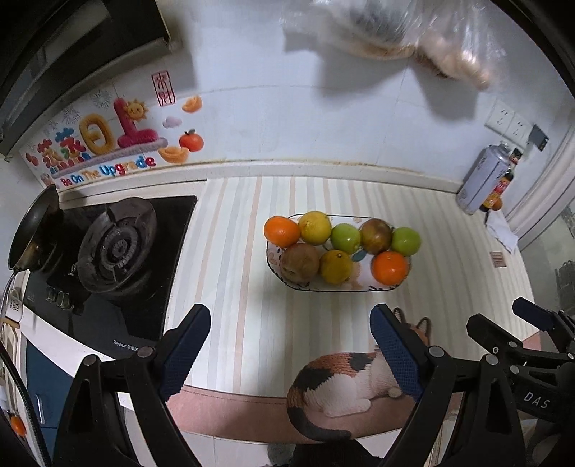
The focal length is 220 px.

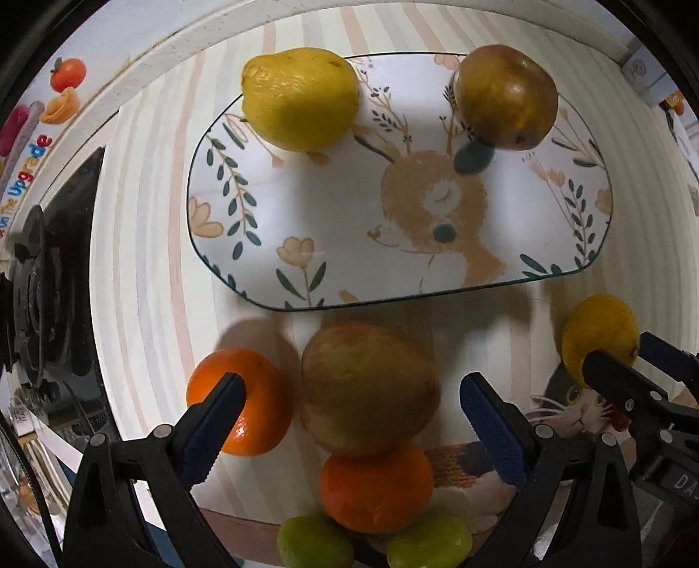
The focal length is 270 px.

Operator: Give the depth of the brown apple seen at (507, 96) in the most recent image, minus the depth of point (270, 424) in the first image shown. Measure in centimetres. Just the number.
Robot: -17.2
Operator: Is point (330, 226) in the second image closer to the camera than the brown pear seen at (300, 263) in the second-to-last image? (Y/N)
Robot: Y
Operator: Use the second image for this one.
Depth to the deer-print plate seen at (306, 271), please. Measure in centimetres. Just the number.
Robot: 13.9
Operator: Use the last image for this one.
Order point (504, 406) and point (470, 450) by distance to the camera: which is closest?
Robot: point (504, 406)
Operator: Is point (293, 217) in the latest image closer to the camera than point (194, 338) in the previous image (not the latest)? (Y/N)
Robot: N
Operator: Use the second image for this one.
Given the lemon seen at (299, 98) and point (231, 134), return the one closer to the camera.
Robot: lemon seen at (299, 98)
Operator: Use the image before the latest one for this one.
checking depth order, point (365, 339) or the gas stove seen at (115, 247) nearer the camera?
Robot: point (365, 339)
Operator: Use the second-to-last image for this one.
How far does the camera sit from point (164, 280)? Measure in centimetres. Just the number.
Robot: 37.7
